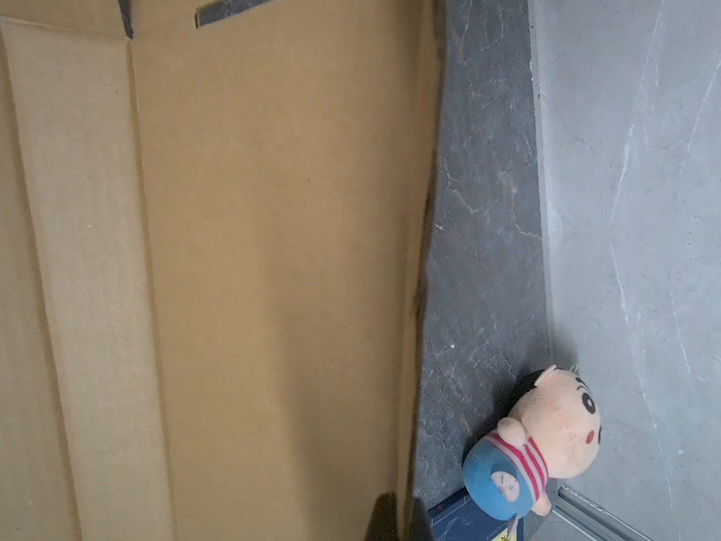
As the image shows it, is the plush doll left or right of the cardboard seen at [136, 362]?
Right
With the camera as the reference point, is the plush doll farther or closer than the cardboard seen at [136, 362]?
Farther
